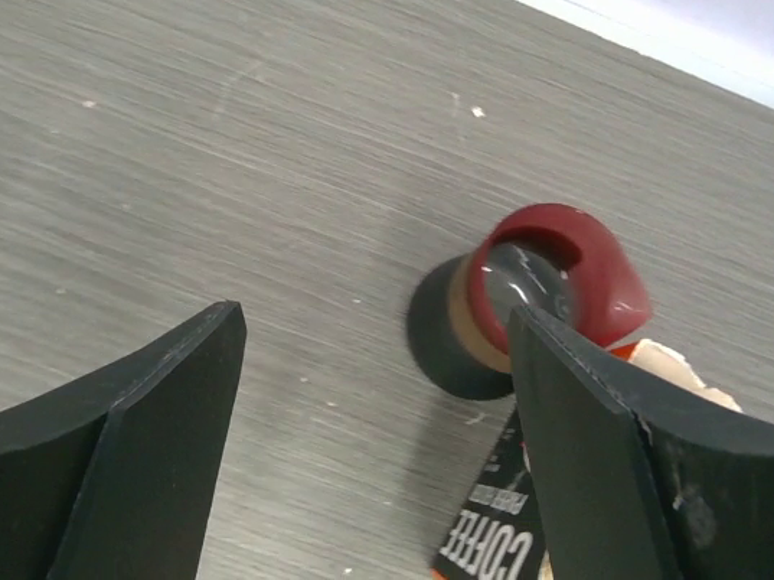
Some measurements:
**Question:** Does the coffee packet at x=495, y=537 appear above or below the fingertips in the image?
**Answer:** below

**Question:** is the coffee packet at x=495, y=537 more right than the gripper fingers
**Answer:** yes

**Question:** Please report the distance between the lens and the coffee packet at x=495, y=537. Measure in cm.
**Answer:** ~29.2 cm

